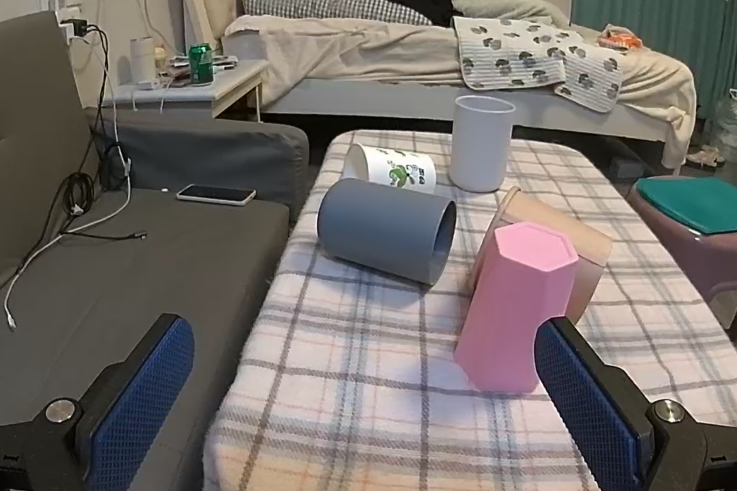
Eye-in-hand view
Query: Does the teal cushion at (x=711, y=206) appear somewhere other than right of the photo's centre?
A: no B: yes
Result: A
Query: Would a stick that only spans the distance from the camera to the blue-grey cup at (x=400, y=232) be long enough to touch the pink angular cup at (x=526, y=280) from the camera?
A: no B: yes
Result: B
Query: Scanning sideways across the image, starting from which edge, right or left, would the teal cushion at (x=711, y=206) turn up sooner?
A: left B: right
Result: B
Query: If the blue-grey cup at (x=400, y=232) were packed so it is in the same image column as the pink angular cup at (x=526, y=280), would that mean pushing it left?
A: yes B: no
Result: B
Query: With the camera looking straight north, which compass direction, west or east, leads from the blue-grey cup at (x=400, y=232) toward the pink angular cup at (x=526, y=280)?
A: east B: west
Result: A
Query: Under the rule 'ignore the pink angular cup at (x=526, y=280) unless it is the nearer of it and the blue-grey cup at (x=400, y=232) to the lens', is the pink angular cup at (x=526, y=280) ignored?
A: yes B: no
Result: B
